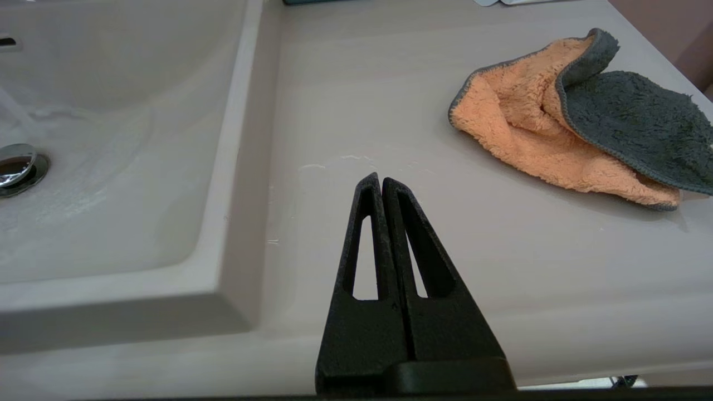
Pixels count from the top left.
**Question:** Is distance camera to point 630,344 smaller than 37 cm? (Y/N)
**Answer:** Y

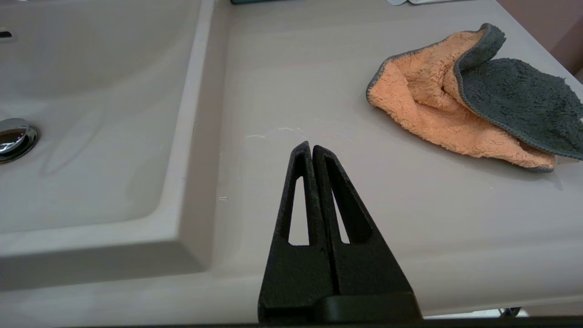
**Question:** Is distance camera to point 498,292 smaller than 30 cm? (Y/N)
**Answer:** Y

